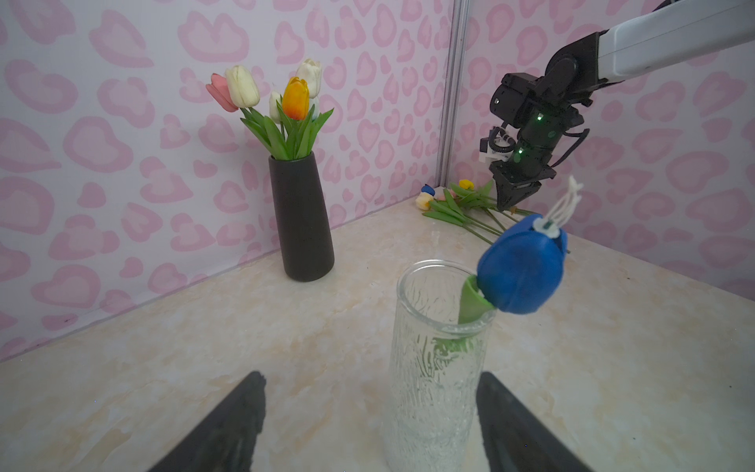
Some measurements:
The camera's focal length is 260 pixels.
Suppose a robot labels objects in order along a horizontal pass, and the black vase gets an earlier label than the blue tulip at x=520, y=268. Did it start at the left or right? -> Left.
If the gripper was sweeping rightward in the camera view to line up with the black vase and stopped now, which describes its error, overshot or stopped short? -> Overshot.
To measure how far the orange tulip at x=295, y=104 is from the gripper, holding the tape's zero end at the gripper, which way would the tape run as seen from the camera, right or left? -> Left.
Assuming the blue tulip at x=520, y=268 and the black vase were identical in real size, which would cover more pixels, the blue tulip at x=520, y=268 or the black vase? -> The blue tulip.
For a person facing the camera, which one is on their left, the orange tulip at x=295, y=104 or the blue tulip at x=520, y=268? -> The blue tulip.
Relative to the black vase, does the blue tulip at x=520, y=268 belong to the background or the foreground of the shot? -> The foreground.
